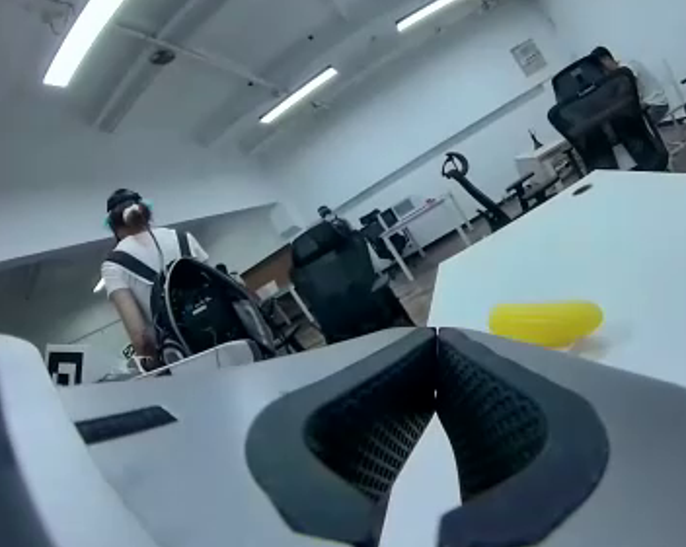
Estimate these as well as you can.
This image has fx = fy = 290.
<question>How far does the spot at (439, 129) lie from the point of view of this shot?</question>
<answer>4.11 m</answer>
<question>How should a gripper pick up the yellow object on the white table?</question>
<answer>It should close gently around the object's narrower width, near the middle, and lift it slowly.</answer>
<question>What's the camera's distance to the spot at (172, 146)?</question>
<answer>3.84 m</answer>
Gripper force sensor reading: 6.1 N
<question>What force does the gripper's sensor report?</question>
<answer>The gripper's sensor reports a force of 6.1 N.</answer>
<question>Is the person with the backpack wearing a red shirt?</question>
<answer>No, that person's shirt is white.</answer>
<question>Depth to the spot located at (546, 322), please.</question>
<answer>0.28 m</answer>
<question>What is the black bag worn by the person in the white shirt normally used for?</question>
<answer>It is normally used for carrying things on one's back.</answer>
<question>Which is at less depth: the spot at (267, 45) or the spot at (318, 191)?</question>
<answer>the spot at (267, 45)</answer>
